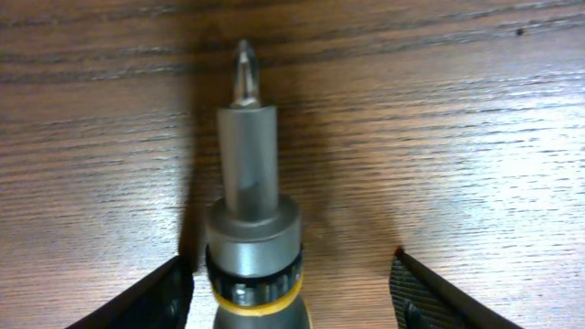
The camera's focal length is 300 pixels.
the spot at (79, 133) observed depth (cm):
7.3
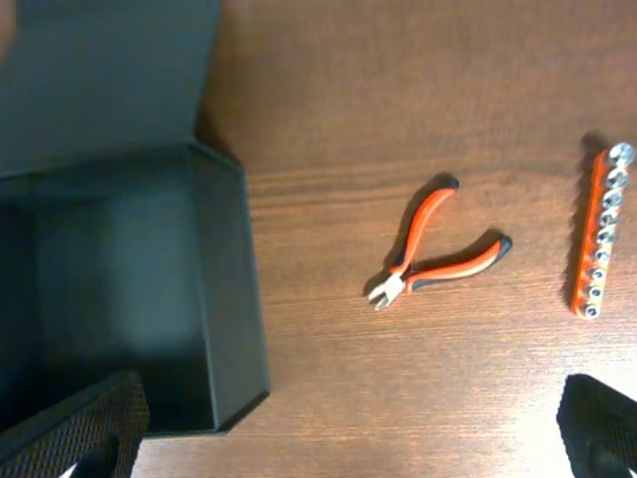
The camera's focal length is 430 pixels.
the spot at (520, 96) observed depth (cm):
31.0
